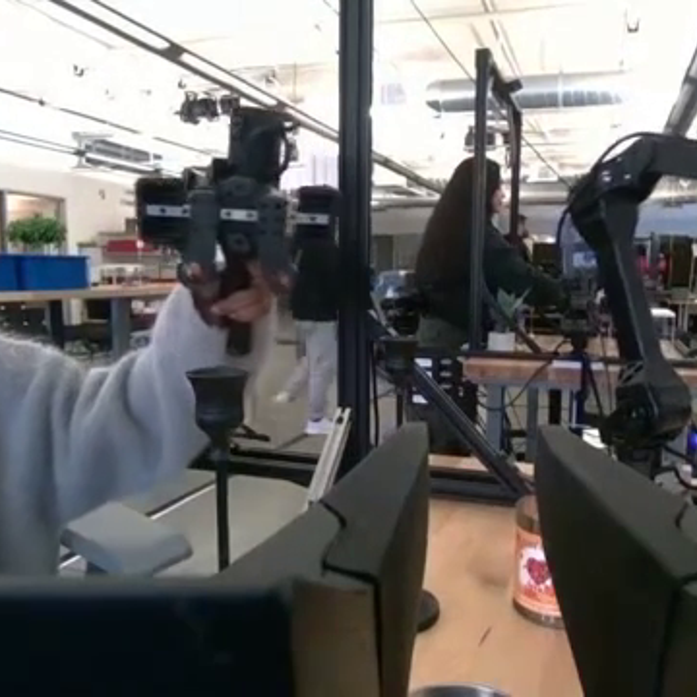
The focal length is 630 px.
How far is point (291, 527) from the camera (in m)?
0.068
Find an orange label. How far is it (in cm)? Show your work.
Position in the image: (533, 579)
Edges: (519, 531), (539, 612)
Span in the image = √((539 − 519)² + (612 − 531)²) = 83 px
True span ≈ 6.6 cm
Depth = focal length × true span / span in the image = 630 × 6.6 / 83 = 50.1 cm
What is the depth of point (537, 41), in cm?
433.7
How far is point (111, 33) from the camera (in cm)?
408.6
